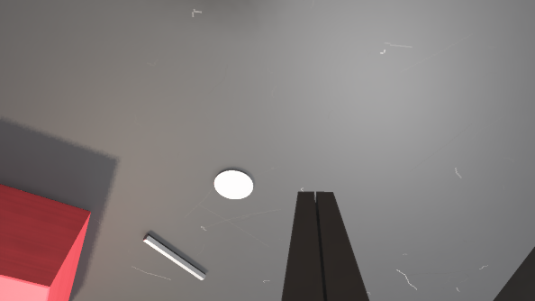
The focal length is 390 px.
Robot self-check: advance 20 cm in gripper direction; still short of the coin at (233, 184)? Yes or no? Answer: No.
how far r the fingers from the driver bit at (174, 256)
Answer in a sentence. Answer: The distance from the fingertips to the driver bit at (174, 256) is 19.9 cm.
Looking at this frame, how far are the fingertips from the spot at (503, 73)? Answer in a sentence. Answer: The Euclidean distance from the gripper fingertips to the spot at (503, 73) is 14.0 cm.
I need to center on the coin at (233, 184). Shift left or right? Answer in a sentence. Answer: Measured against the claw, the coin at (233, 184) lies left.
